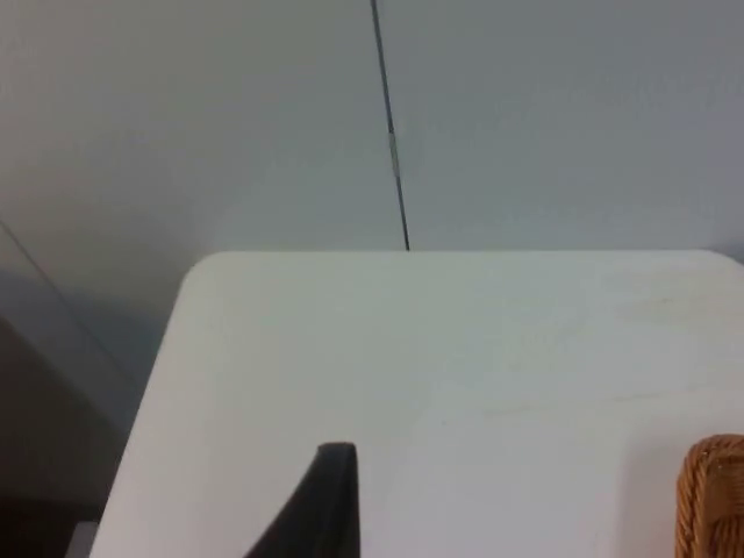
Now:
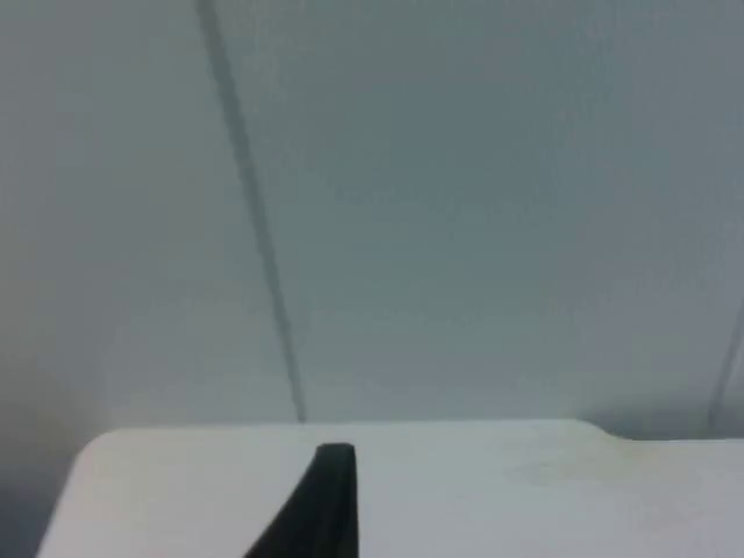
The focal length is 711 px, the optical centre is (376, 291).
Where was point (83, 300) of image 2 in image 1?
[207, 123]
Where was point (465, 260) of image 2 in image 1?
[629, 82]
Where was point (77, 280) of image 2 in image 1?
[200, 101]
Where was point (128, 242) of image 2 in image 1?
[251, 59]
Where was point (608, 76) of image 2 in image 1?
out of view
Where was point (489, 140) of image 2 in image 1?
out of view
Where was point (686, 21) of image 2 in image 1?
out of view
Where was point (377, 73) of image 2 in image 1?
out of view
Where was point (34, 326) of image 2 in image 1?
[160, 148]
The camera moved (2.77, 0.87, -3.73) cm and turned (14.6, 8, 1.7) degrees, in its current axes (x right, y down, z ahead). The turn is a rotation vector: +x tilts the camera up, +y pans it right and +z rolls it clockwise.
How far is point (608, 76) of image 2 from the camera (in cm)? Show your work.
Same point in image 1: out of view, so can't triangulate
Depth ~ 47.3 cm
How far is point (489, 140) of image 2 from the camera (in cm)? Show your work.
Same point in image 1: out of view, so can't triangulate
Depth ~ 50.4 cm
